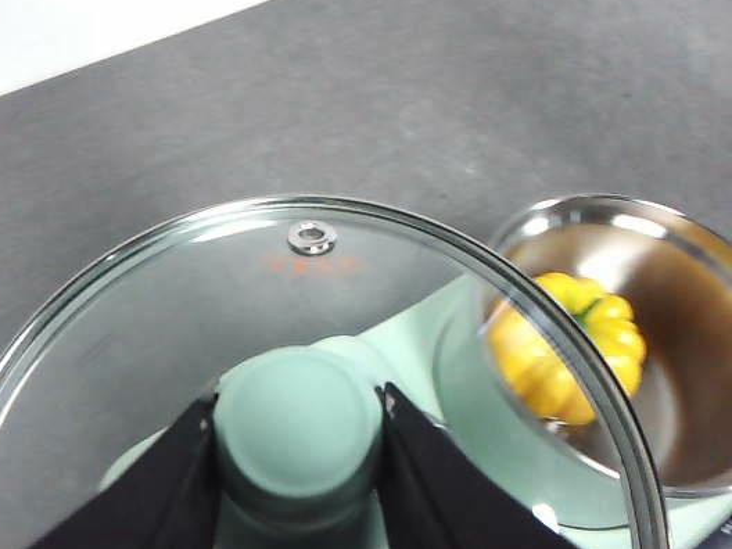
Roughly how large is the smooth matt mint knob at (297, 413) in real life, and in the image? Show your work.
Actual size: about 2.9 cm
Endpoints: (297, 347), (297, 531)
Apparent size = 531 - 347 = 184 px
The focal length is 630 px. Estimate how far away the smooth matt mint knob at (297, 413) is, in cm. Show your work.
Depth = focal length * actual size / apparent size = 630 * 2.9 / 184 = 9.9 cm
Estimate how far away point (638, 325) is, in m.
0.37
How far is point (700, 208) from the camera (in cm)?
52.3
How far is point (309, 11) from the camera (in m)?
0.64
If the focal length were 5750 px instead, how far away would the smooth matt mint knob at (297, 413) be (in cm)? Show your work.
Depth = focal length * actual size / apparent size = 5750 * 2.9 / 184 = 90.6 cm
